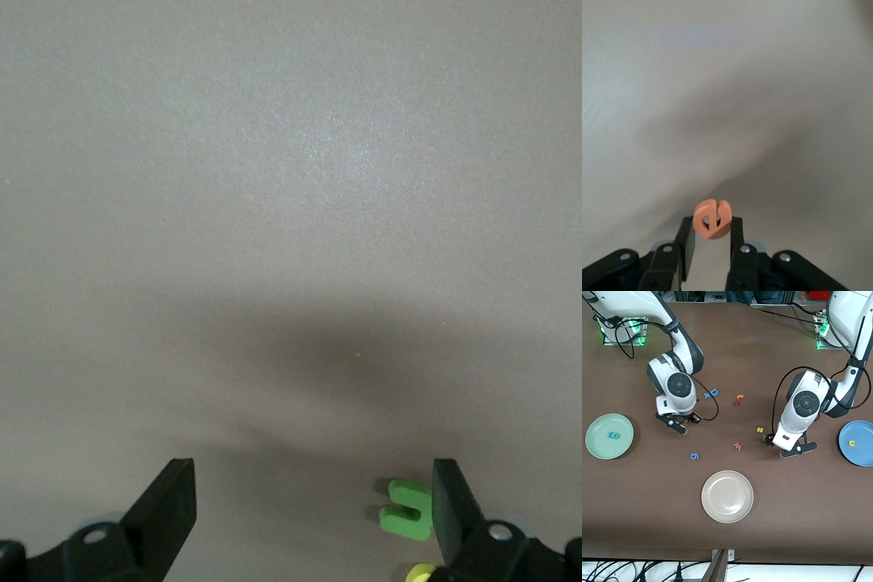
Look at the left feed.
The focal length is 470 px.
| gripper tip distance to the dark green foam arch letter located at (406, 511) | 0.079 m. |
